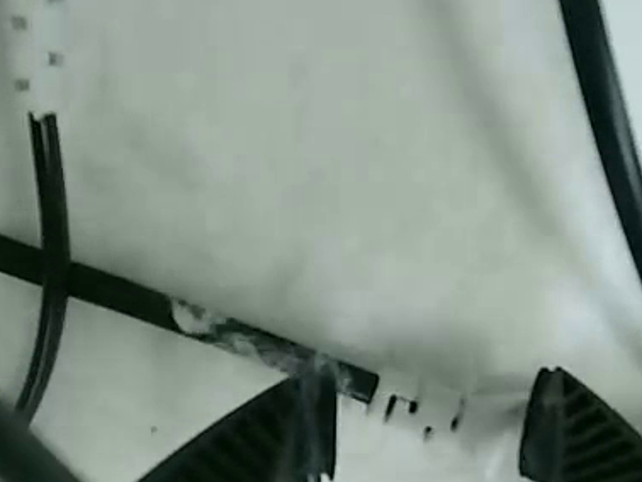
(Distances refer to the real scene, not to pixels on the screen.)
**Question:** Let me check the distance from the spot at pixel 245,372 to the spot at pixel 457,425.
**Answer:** about 39 millimetres

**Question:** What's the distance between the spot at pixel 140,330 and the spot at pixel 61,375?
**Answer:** about 15 millimetres

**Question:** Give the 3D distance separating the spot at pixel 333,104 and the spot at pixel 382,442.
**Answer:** about 59 millimetres

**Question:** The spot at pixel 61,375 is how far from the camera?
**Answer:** about 127 millimetres

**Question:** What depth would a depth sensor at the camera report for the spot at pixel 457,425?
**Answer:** about 135 millimetres

